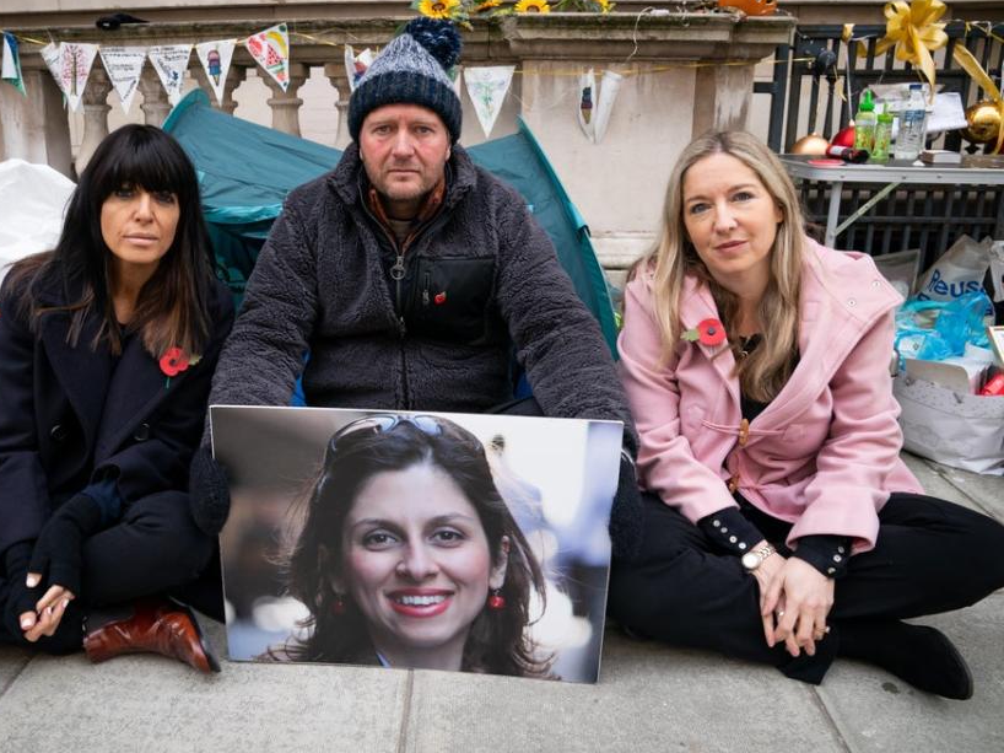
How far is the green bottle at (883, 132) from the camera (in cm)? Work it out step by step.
Edges: (886, 109), (879, 162)
Real span ≈ 22.2 cm
Span in pixels = √((886 - 879)² + (162 - 109)²) = 53 px
Focal length ≈ 890 px
Distance = focal length · real span / span in pixels = 890 · 22.2 / 53 = 372.8 cm
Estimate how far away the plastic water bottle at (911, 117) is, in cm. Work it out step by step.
Edges: (915, 84), (906, 160)
Real span ≈ 32.0 cm
Span in pixels = √((915 - 906)² + (160 - 84)²) = 77 px
Distance = focal length · real span / span in pixels = 890 · 32.0 / 77 = 369.9 cm
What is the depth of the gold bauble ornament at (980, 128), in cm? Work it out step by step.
Edges: (989, 100), (989, 149)
Real span ≈ 21.8 cm
Span in pixels = 149 - 100 = 49 px
Distance = focal length · real span / span in pixels = 890 · 21.8 / 49 = 396.0 cm
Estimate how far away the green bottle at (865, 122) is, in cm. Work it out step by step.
Edges: (870, 89), (861, 150)
Real span ≈ 26.1 cm
Span in pixels = √((870 - 861)² + (150 - 89)²) = 62 px
Distance = focal length · real span / span in pixels = 890 · 26.1 / 62 = 374.7 cm
